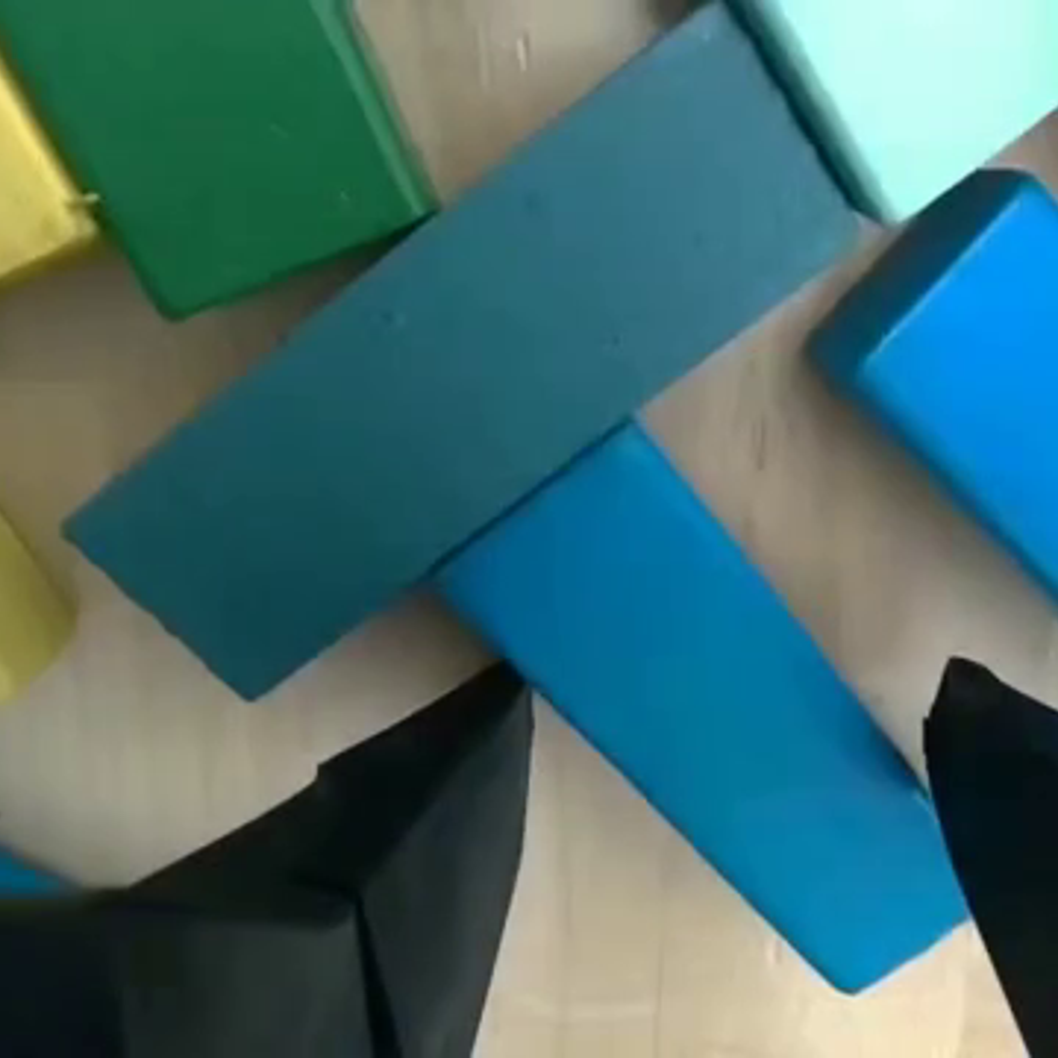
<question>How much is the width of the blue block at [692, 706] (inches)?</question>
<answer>1.0 inches</answer>
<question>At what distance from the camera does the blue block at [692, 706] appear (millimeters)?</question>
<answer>98 millimeters</answer>
